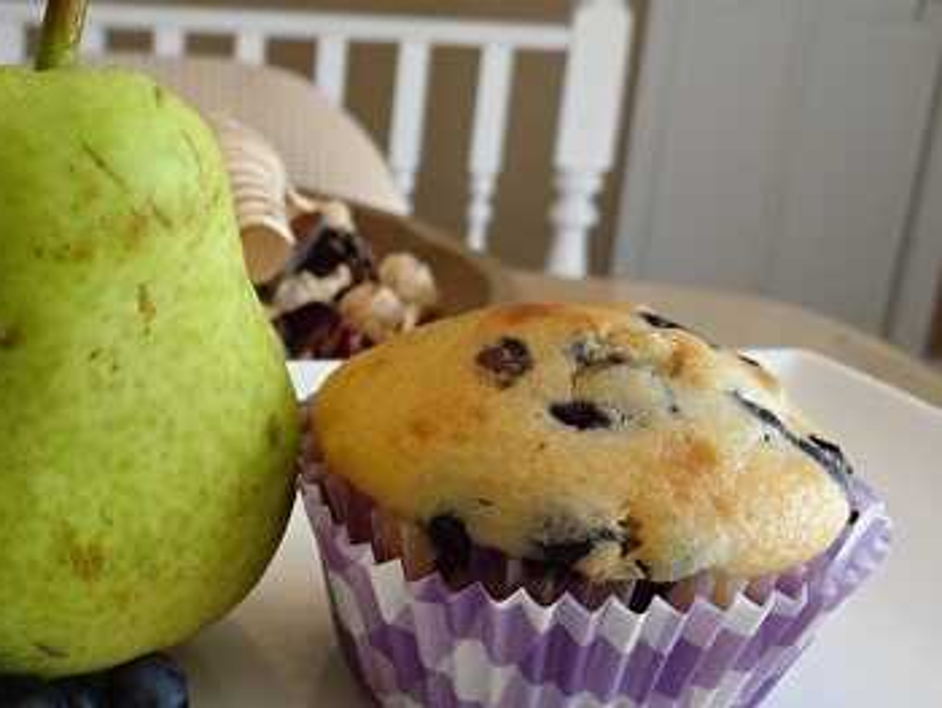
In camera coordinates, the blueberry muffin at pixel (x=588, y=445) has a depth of 0.297 m.
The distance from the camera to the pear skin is 0.276 m.
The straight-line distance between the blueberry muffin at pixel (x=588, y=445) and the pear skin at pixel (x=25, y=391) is 0.076 m.
